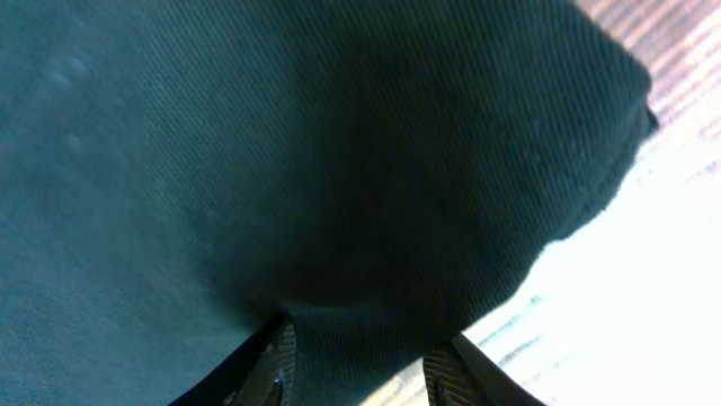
Q1. how far do the fingers have to go forward to get to the black cloth seen at x=282, y=147
Report lengths in metres.
A1. around 0.006 m

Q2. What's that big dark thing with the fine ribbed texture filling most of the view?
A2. It's a piece of dark cloth.

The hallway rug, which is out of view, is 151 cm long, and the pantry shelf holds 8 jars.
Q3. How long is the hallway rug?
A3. The hallway rug is 151 cm long.

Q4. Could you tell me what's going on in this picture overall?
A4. A dark, finely ribbed cloth fills most of the view, with a fold running along its right side. It lies on a pale surface that shines bright white at the lower right. Two black gripper fingers reach in from the bottom edge.

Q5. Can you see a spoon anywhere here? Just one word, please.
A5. No

Q6. Tell me the sideways offset of the black cloth seen at x=282, y=147 relative to the end effector. Report lengths in metres.
A6. left by 0.016 m

